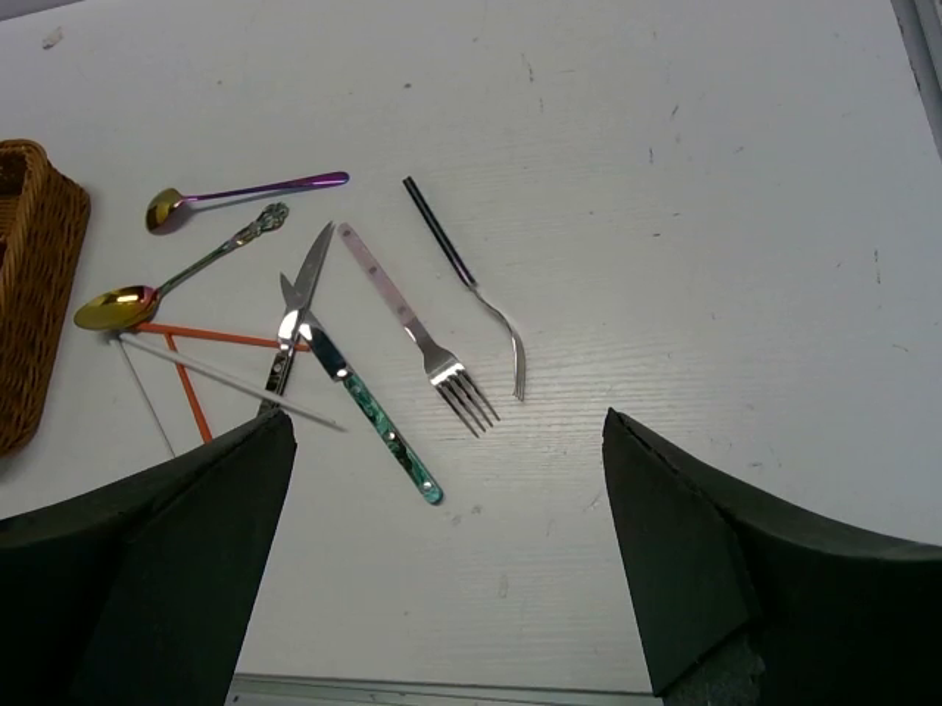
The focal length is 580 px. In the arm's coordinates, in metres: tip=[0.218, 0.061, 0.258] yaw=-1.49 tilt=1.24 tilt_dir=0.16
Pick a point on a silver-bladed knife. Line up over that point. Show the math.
Silver-bladed knife: at (302, 293)
Spot straight below the gripper: (553, 509)
Offset right in the picture: about -0.196 m
Offset up in the picture: about 0.174 m
Picture right, in the arm's axes = (cos(yaw), sin(yaw)) = (cos(-1.49), sin(-1.49)) = (0.081, -0.997)
Picture up, in the arm's axes = (-sin(yaw), cos(yaw)) = (0.997, 0.081)
Move = offset right * picture right + offset up * picture up = -0.196 * (0.081, -0.997) + 0.174 * (0.997, 0.081) = (0.158, 0.210) m
Goal = tip + move = (0.218, 0.061) + (0.158, 0.210) = (0.376, 0.271) m
Length of the move = sqrt(0.158^2 + 0.210^2) = 0.263 m
Already lined up (within 0.02 m)? 0.263 >= 0.02, so no
